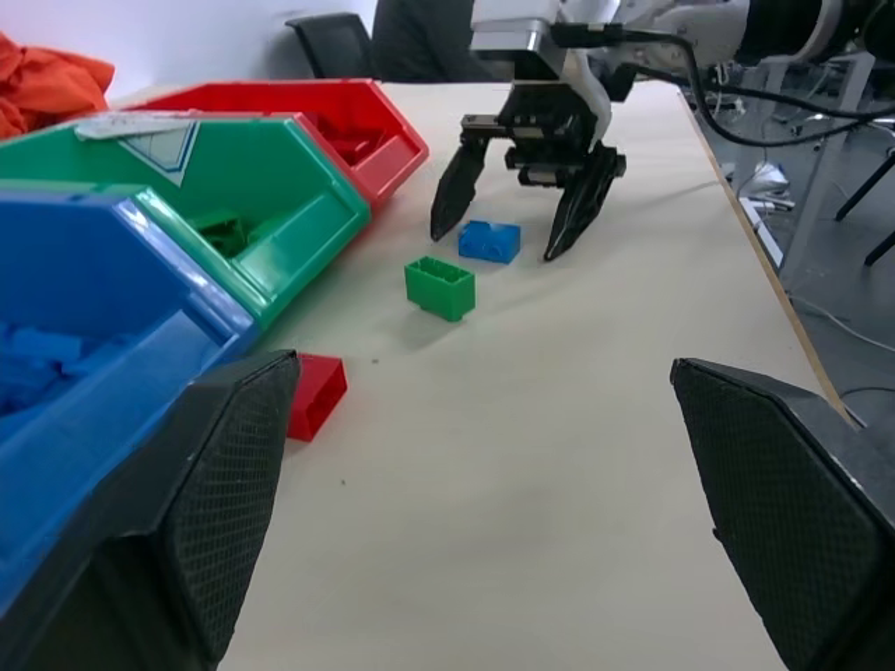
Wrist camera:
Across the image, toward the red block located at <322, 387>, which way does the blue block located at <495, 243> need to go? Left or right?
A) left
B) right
A
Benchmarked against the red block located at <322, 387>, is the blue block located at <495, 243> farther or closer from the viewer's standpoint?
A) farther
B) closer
A
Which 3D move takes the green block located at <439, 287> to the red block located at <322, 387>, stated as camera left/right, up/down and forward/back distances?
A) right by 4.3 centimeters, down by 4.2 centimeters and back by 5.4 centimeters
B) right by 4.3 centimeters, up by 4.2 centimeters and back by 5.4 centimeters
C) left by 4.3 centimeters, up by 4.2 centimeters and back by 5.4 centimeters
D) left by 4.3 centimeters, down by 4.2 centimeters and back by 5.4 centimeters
D
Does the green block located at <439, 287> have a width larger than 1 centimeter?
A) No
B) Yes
B
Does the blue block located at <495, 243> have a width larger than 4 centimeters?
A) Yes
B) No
B
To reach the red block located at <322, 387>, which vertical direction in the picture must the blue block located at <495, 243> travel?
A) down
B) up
A
